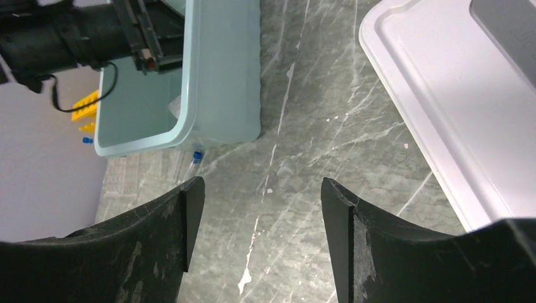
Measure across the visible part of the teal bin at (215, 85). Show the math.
Actual size ≈ 21.0 cm
Edges: (118, 78), (259, 78)
Size in the image = 259 - 118 = 141 px
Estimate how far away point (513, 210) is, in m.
0.210
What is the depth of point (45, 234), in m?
0.635
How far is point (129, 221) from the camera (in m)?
0.084
